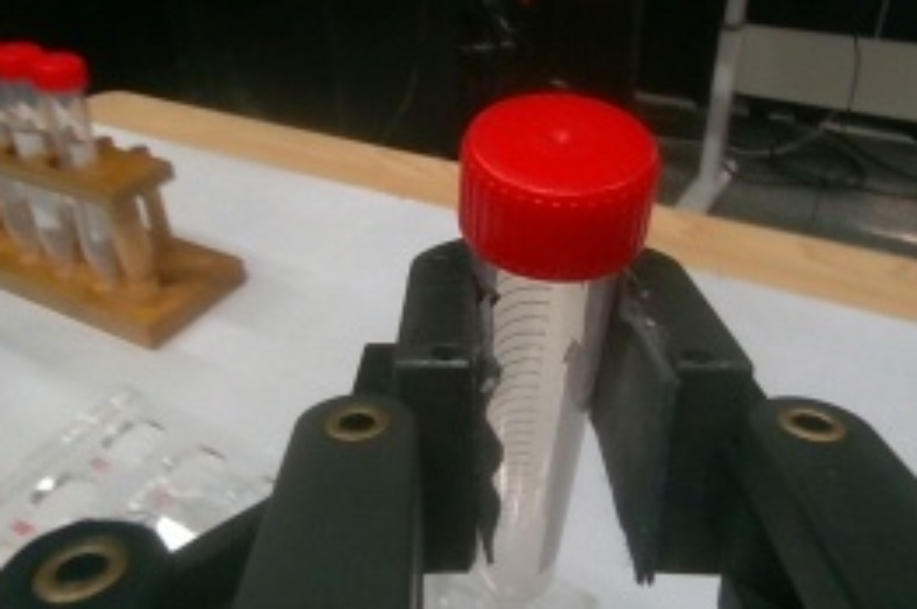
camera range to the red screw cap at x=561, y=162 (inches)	2.6
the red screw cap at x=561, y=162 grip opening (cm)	1.7
